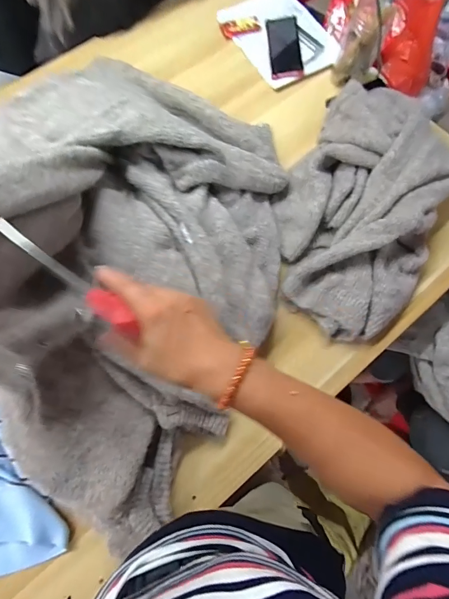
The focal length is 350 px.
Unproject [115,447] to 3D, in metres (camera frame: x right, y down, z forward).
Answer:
(-0.163, 0.221, 0.528)

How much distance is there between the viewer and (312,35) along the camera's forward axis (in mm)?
853

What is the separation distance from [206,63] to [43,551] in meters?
1.043

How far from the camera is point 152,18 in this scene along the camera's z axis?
90.2cm

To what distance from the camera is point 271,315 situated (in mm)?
624

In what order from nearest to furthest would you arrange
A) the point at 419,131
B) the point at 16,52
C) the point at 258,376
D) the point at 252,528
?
the point at 258,376 → the point at 252,528 → the point at 419,131 → the point at 16,52

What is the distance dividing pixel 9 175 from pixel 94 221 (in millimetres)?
194

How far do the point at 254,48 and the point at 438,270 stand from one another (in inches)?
26.32

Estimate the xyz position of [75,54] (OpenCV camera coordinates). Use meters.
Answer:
(-0.361, -0.592, 0.851)

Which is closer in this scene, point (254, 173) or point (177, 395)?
point (177, 395)

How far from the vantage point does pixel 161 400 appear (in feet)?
1.782

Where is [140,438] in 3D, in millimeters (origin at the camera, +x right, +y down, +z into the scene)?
(-127, 210, 534)

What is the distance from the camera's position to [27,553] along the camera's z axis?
21.21 inches

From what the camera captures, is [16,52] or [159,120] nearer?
[159,120]

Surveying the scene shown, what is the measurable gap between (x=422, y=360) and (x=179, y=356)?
0.658 meters

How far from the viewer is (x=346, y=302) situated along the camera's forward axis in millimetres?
631

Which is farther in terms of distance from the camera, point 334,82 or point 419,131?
point 334,82

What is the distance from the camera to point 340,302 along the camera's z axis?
2.083 feet

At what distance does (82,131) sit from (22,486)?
559mm

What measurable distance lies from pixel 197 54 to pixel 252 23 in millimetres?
154

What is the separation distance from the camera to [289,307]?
2.225 ft

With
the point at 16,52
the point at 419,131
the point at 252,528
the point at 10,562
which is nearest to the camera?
the point at 252,528

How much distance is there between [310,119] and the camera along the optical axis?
86.0cm
